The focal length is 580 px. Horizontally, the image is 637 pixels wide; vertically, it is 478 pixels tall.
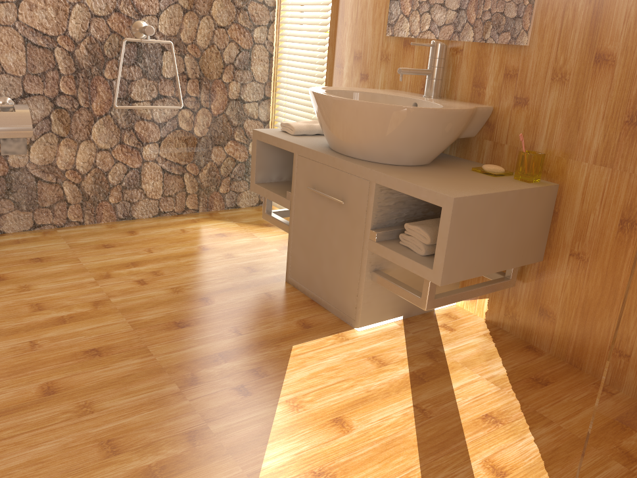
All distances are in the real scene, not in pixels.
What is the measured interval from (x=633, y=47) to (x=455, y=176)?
23.9 inches

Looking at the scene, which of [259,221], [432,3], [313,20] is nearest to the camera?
[432,3]

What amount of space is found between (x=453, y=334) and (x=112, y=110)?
185 cm

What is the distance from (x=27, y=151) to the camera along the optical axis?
2576 millimetres

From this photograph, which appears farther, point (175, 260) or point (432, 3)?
point (175, 260)

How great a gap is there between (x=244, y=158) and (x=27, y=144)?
1.08m

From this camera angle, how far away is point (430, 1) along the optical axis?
221cm

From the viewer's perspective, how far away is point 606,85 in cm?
171

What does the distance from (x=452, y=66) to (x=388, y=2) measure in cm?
46

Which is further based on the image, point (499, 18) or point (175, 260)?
point (175, 260)

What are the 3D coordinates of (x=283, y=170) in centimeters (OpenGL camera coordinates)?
(-15, 30, -257)

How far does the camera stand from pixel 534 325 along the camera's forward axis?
2027 millimetres

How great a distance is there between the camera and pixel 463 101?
2.14 metres

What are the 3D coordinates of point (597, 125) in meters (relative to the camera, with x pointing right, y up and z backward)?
(0.84, 0.34, -1.75)

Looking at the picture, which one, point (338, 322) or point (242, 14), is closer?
point (338, 322)

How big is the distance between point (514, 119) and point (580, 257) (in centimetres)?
51

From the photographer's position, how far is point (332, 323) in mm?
2078

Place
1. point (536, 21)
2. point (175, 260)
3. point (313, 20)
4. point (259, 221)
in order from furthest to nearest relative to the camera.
point (259, 221), point (313, 20), point (175, 260), point (536, 21)

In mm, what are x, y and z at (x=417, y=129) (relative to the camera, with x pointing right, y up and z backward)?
(316, 347, -1852)

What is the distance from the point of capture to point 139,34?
2.66m

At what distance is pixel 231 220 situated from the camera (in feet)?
10.2

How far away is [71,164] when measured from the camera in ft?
8.85

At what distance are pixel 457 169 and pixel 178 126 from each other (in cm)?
156
